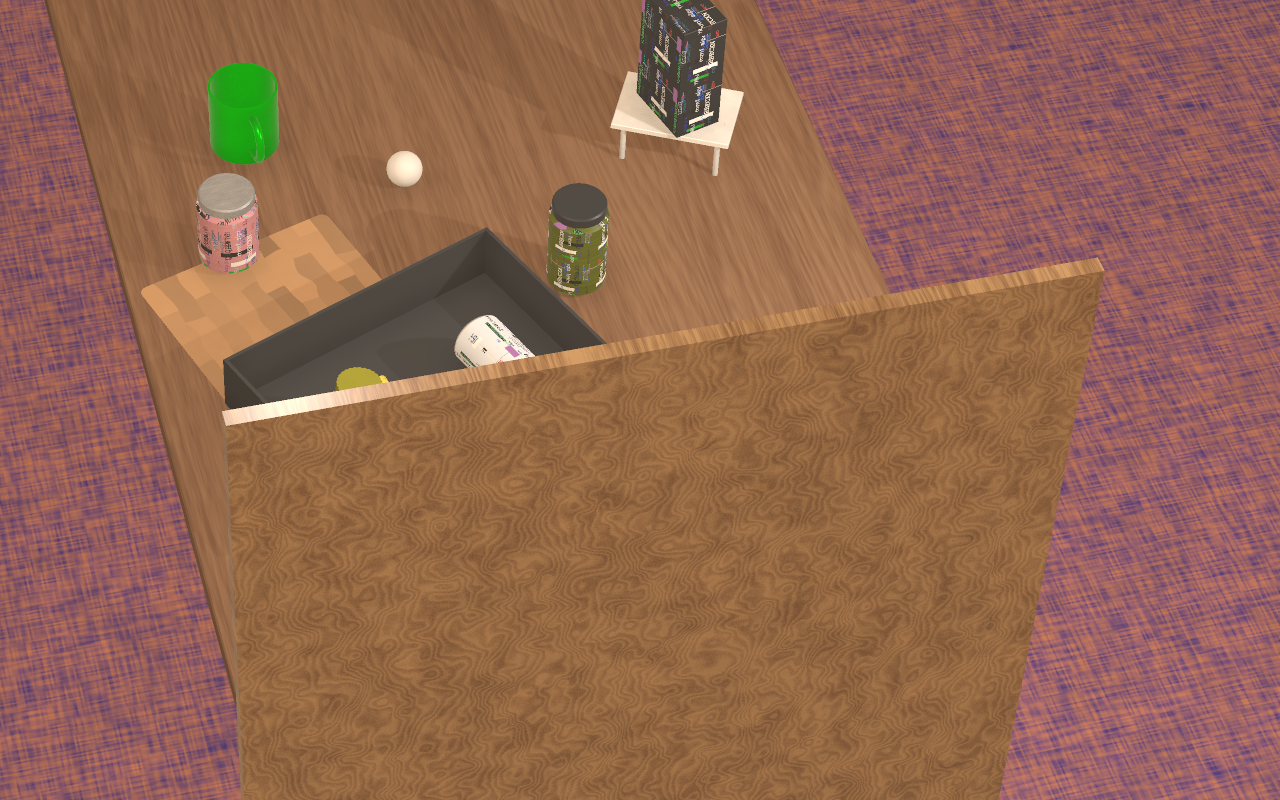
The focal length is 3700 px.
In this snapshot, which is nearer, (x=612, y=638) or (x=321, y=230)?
(x=612, y=638)

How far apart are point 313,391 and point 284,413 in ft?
2.394

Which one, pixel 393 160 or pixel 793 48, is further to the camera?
pixel 793 48

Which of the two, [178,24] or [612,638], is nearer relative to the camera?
[612,638]

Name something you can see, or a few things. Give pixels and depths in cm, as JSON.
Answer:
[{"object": "ball", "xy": [404, 168], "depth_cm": 457.8}, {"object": "box", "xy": [682, 62], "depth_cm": 451.0}]

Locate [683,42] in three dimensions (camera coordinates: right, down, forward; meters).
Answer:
(0.053, -0.433, 4.487)

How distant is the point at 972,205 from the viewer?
5.932 m

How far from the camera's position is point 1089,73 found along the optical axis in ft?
20.212

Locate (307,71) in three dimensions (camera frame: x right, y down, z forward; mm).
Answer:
(-426, -421, 4746)

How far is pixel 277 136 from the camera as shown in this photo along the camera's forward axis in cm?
463.4

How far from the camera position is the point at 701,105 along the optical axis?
458.6 centimetres

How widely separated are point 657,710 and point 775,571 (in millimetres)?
241

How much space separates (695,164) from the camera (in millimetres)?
4664

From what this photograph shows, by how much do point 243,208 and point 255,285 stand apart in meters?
0.109

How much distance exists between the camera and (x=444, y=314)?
4459 mm

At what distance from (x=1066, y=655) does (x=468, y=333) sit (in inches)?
52.32

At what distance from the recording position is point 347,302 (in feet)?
14.336

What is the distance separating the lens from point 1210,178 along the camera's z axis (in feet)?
19.692
